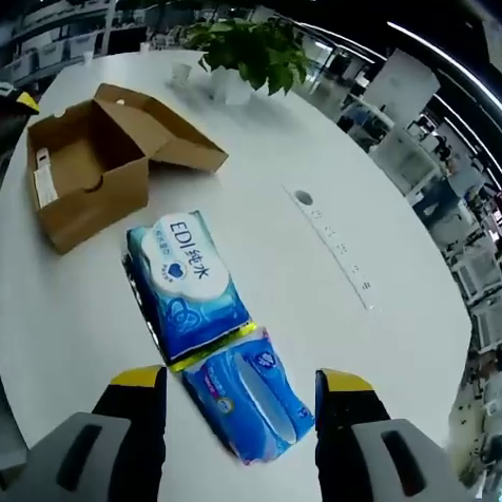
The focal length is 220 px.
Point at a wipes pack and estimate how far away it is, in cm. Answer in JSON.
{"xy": [246, 399], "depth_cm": 17.6}
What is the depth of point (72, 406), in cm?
16.0
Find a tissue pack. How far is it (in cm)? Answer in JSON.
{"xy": [192, 302], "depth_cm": 20.4}
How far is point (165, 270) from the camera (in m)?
0.204
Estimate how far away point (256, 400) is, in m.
0.177
